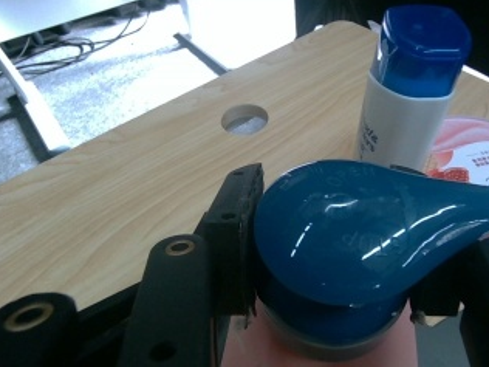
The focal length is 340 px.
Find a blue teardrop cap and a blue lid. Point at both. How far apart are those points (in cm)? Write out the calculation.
Blue teardrop cap: at (361, 223), depth ~ 7.1 cm
Blue lid: at (424, 45), depth ~ 12.6 cm
Difference in the image plane ~ 6.9 cm
Depth difference = 12.6 - 7.1 = 5.5 cm
Distance = sqrt(difference in the image plane**2 + depth difference**2) = sqrt(6.9**2 + 5.5**2) = 8.8 cm
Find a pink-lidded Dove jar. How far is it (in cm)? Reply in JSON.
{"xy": [483, 154], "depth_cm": 22.0}
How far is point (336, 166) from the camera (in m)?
0.081
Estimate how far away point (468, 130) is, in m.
0.234
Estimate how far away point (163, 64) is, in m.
1.524
